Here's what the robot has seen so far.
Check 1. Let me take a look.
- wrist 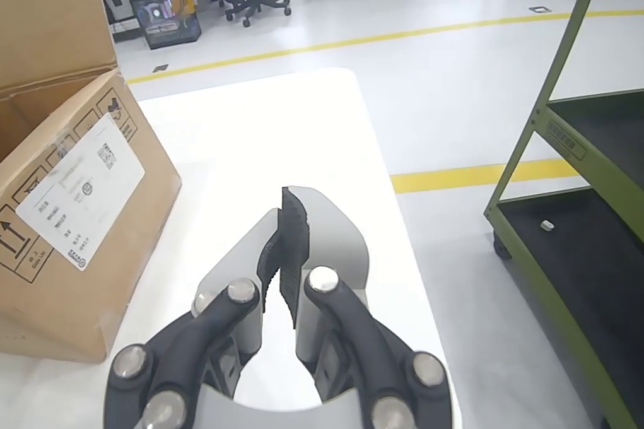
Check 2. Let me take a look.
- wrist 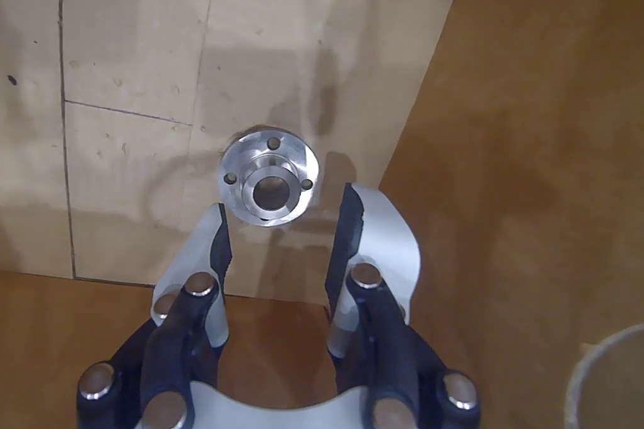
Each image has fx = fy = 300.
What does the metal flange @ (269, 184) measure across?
The width across the metal flange @ (269, 184) works out to 2.2 inches.
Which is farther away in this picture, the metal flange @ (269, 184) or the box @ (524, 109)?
Of the metal flange @ (269, 184) and the box @ (524, 109), the more remote from the camera is the metal flange.
